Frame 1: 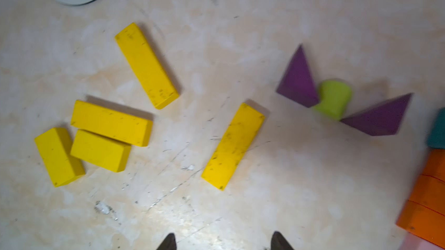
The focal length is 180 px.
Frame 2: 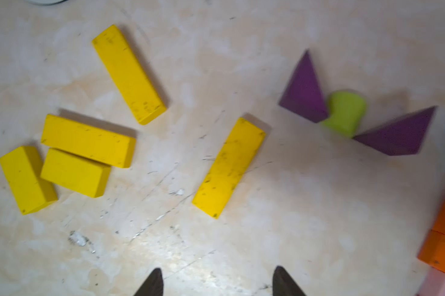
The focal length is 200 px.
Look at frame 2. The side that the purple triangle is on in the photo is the right.
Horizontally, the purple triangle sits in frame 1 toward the right.
